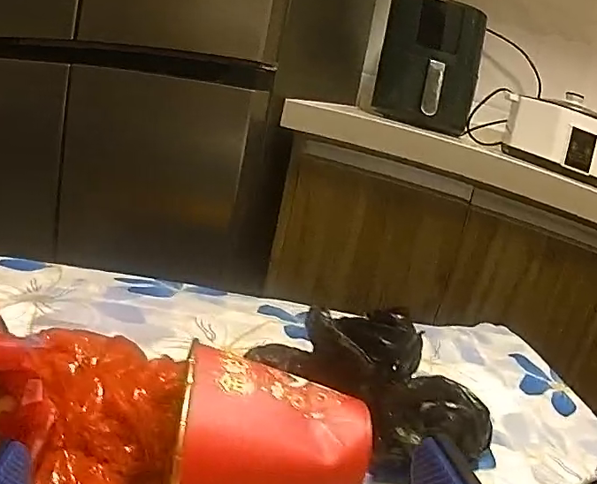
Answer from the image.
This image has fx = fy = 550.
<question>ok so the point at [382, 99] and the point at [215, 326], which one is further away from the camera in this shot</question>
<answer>point at [382, 99]</answer>
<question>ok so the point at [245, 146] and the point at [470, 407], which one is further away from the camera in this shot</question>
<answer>point at [245, 146]</answer>
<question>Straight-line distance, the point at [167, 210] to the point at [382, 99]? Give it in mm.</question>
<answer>573</answer>
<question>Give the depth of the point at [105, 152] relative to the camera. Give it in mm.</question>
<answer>901</answer>
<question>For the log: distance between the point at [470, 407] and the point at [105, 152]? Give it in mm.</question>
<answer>792</answer>
